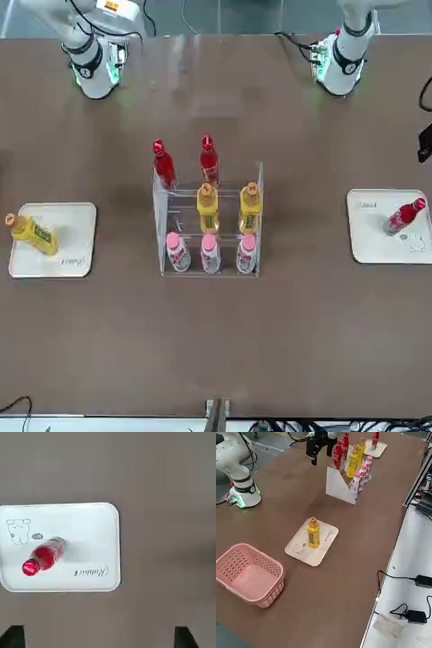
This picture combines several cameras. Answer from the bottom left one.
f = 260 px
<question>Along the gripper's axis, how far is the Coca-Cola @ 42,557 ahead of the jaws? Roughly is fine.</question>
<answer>34 cm</answer>
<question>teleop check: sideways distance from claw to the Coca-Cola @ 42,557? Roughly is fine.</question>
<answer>left: 14 cm</answer>
